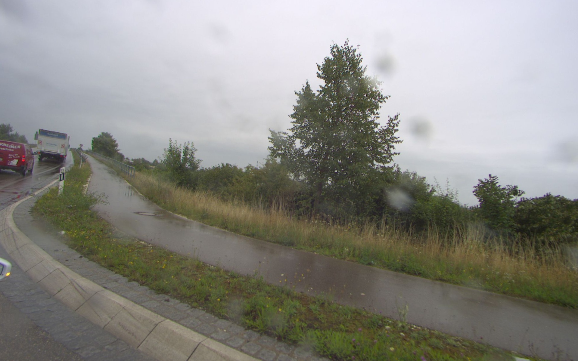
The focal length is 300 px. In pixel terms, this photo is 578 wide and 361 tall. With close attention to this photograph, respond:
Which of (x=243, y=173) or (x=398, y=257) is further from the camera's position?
(x=243, y=173)

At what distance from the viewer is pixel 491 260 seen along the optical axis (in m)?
6.95

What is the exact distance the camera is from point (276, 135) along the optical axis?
11.7 metres

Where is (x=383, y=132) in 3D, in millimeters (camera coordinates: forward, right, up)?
(10905, 3443, 1995)

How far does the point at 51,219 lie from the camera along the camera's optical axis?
5.87 metres

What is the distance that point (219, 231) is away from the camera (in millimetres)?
8109

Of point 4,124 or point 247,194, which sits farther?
point 4,124

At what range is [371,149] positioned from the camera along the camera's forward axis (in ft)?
35.7

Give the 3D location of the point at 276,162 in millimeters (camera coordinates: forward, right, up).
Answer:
(17387, -830, 1447)

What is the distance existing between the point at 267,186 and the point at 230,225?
24.9ft

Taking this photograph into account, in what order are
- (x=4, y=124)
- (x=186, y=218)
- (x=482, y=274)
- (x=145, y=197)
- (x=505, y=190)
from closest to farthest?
(x=482, y=274) → (x=186, y=218) → (x=505, y=190) → (x=145, y=197) → (x=4, y=124)

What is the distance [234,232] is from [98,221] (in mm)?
3099

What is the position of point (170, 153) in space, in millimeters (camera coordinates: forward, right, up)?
(22811, -9226, 2616)

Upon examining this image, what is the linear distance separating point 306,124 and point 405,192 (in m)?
5.14

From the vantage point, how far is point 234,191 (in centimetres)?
1676

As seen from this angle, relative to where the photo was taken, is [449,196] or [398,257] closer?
[398,257]

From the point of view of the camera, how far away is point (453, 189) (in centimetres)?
1158

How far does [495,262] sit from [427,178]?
6608 mm

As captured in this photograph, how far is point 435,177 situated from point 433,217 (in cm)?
161

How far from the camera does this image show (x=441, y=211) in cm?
1190

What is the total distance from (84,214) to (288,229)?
196 inches

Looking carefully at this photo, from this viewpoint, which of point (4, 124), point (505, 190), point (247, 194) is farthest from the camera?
point (4, 124)

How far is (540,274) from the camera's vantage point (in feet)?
20.6
